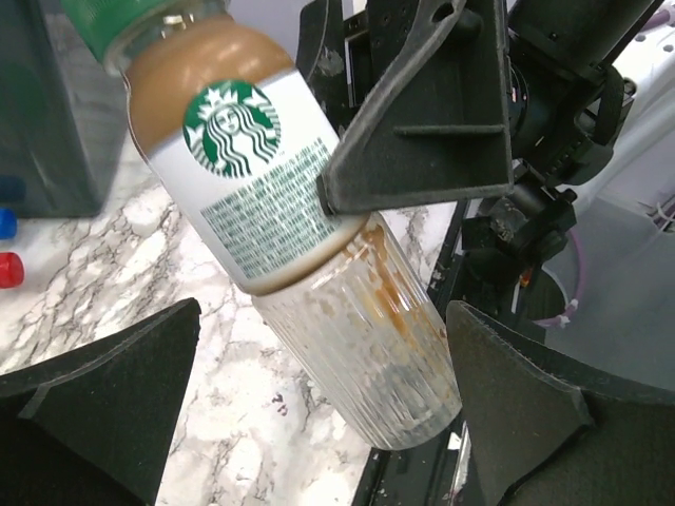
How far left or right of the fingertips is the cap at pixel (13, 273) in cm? 27.8 cm to the left
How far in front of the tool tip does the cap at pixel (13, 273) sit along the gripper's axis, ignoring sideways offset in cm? 13.7 cm
